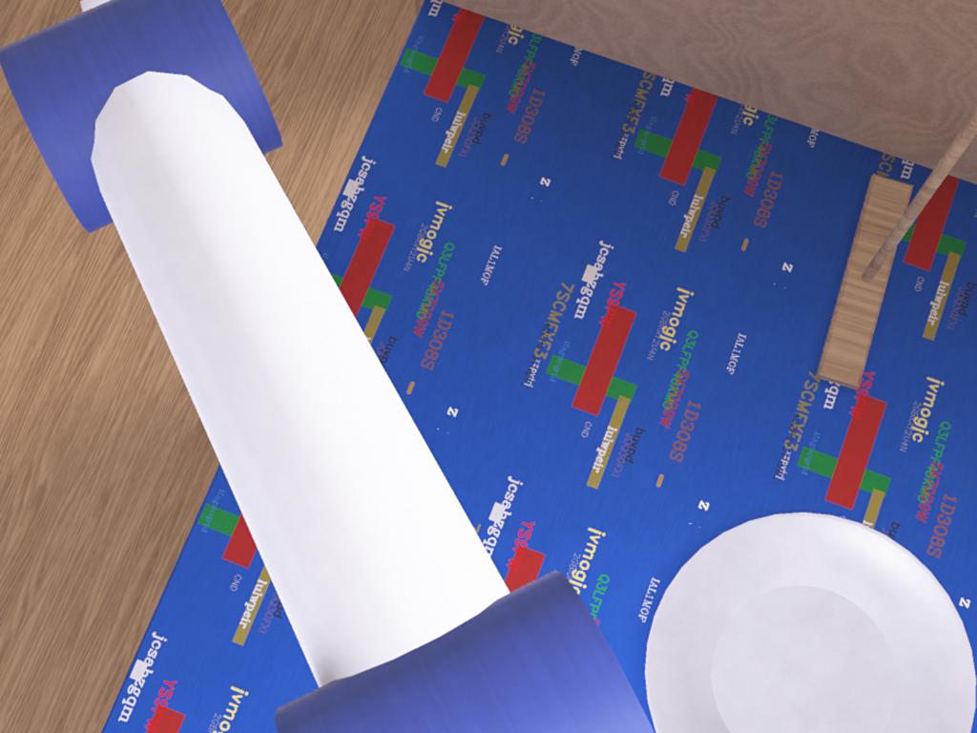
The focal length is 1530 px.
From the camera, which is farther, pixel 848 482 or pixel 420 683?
pixel 848 482

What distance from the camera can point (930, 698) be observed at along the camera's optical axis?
3.316 feet

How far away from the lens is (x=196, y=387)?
607mm

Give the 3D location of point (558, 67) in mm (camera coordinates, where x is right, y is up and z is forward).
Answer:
(53, 226, 1153)

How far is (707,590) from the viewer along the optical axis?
1.030 metres

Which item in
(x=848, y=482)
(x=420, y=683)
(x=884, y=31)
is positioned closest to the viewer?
(x=420, y=683)

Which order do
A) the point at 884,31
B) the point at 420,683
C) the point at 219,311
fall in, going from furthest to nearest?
the point at 884,31, the point at 219,311, the point at 420,683

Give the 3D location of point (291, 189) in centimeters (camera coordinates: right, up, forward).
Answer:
(-27.2, 24.4, 210.6)

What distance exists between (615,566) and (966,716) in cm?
24.8

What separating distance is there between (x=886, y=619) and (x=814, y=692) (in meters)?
0.070

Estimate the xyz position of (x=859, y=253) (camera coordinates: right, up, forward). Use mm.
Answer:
(266, 81, 1097)

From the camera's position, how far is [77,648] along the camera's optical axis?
1.936 meters

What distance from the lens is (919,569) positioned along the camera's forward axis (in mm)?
1022

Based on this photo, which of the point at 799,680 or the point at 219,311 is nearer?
the point at 219,311

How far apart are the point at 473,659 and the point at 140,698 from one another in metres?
0.608

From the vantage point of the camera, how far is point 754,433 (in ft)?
3.522

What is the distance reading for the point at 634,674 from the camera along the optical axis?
3.375 ft

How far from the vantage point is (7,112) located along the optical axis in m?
2.141

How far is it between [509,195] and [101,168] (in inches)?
18.58

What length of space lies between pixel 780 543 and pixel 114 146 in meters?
0.552

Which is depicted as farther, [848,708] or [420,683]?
[848,708]

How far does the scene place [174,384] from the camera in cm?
203.1

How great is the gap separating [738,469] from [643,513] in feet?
0.244
